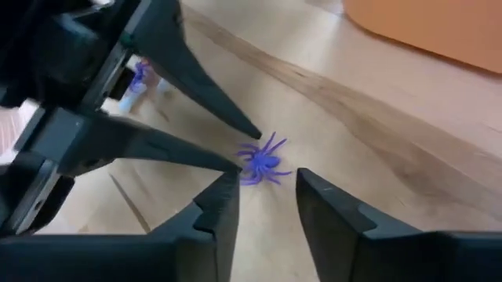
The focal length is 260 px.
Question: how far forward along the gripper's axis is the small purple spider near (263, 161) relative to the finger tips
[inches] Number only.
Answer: 1.3

